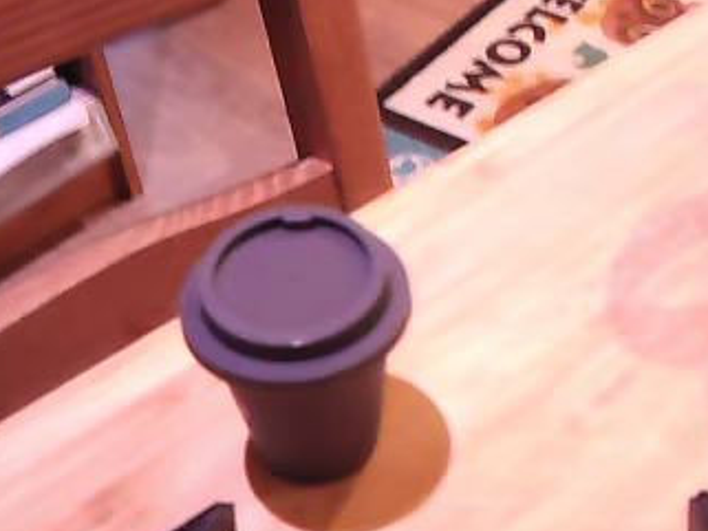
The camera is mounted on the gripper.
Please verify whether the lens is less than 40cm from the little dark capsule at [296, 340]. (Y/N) Y.
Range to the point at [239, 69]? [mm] About 1569mm.
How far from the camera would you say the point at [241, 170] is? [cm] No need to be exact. About 140cm.
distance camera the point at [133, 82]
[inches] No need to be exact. About 62in.
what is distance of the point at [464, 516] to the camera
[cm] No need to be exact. About 17cm.
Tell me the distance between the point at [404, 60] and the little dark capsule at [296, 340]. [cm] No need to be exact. About 146cm.
